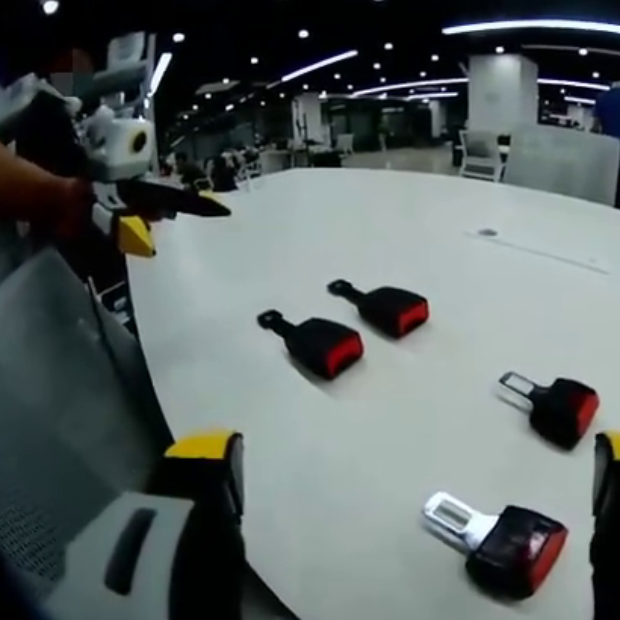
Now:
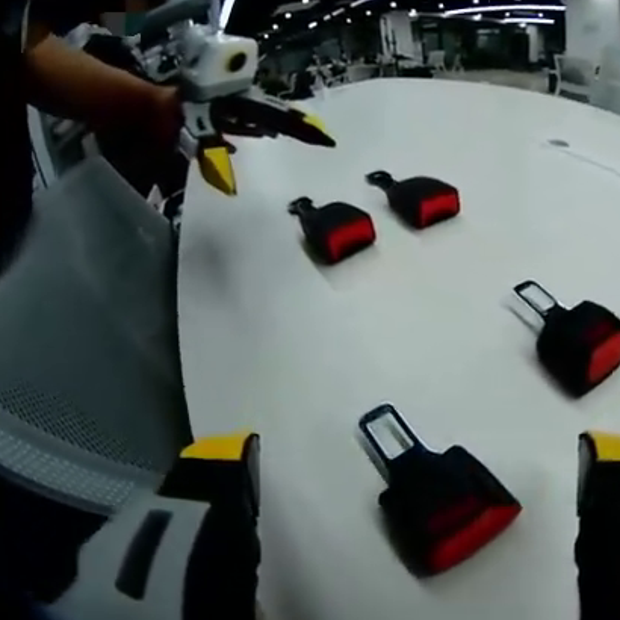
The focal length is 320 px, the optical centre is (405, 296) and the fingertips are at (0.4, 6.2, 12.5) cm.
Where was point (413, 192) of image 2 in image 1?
[386, 305]
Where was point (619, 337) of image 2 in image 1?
[590, 400]
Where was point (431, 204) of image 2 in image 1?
[407, 316]
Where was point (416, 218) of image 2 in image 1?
[394, 329]
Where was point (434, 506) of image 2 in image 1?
[518, 548]
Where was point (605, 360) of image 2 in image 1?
[586, 419]
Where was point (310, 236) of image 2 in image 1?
[296, 353]
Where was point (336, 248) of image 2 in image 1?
[332, 366]
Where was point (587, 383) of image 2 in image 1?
[576, 437]
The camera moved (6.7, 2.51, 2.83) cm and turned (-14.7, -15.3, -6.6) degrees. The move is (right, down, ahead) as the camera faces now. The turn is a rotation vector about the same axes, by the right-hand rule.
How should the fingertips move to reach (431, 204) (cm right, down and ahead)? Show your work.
In image 1: (407, 316)
Lens distortion: small
Corrected for the turn = (407, 316) rotated by (14.7, 15.3, 6.6) degrees = (498, 237)
Disparity in x = 498 - 431 = 67 px
Pixels from centre = 498 - 405 = 93 px
Depth = (focal length * move right - pixels from centre * move ahead) / disparity = (320 * 6.7 - 93 * 2.83) / 67 = (2144 - 263.19) / 67 = 1880.81 / 67 = 28.1 cm
Right of the camera ~ 2.4 cm
Down from the camera ~ -8.3 cm
From the fingertips = (right, down, depth) - fingertips = (2.4, -8.3, 28.1) - (0.4, 6.2, 12.5) = (2.0, -14.5, 15.6) cm
Between the fingers? no
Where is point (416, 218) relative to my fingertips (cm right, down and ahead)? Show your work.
In image 1: (394, 329)
Lens distortion: small
Corrected for the turn = (394, 329) rotated by (14.7, 15.3, 6.6) degrees = (482, 249)
Disparity in x = 482 - 416 = 66 px
Pixels from centre = 482 - 405 = 77 px
Depth = (focal length * move right - pixels from centre * move ahead) / disparity = (320 * 6.7 - 77 * 2.83) / 66 = (2144 - 217.91) / 66 = 1926.09 / 66 = 29.2 cm
Right of the camera ~ 1.1 cm
Down from the camera ~ -7.3 cm
From the fingertips = (right, down, depth) - fingertips = (1.1, -7.3, 29.2) - (0.4, 6.2, 12.5) = (0.7, -13.5, 16.7) cm
Between the fingers? no
